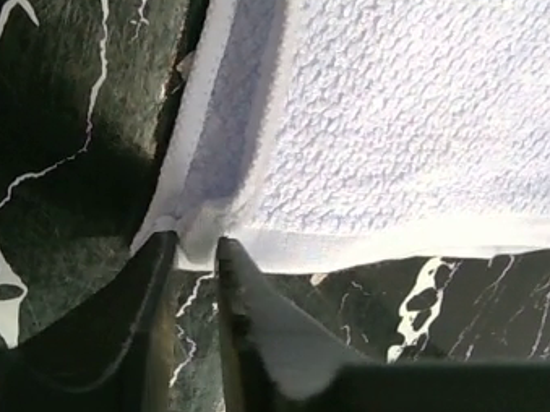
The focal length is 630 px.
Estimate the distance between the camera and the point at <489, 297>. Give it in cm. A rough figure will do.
28cm
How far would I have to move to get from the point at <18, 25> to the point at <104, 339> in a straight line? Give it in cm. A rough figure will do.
6cm
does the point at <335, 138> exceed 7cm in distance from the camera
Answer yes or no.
yes
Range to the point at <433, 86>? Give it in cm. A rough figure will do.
17cm
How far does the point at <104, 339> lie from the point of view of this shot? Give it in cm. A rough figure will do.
8cm
